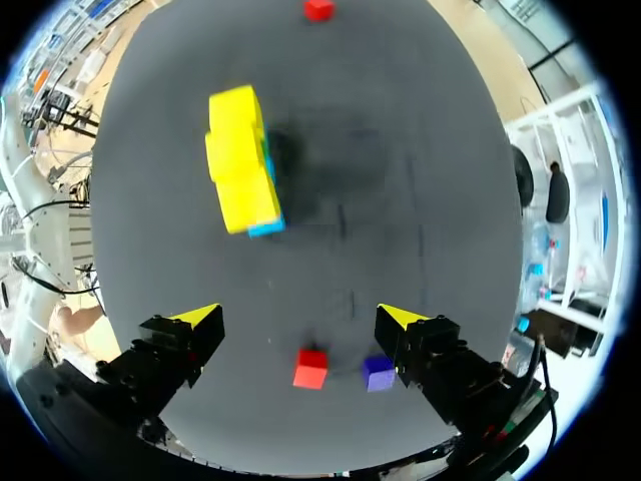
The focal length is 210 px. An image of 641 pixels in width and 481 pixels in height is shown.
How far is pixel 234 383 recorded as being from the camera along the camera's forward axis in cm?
21.5

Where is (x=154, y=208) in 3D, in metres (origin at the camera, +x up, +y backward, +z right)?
(0.028, -0.205, -0.179)

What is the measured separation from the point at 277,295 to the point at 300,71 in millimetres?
253

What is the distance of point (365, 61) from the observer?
193mm

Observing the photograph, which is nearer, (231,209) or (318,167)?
(231,209)

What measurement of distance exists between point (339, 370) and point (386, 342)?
0.17 m

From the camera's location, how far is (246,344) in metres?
0.21

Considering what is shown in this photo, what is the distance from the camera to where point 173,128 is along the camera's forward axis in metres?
0.20

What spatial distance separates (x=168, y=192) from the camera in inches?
8.04

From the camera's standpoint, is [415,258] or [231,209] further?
[415,258]

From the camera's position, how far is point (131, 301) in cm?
21.2

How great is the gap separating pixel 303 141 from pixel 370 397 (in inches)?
12.97

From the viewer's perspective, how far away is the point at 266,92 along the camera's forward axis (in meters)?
0.20

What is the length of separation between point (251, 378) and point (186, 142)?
0.29 m

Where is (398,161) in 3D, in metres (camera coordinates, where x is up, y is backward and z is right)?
(0.074, -0.199, 0.098)

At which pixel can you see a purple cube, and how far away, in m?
(379, 373), 0.179 m

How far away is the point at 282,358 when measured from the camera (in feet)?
0.69
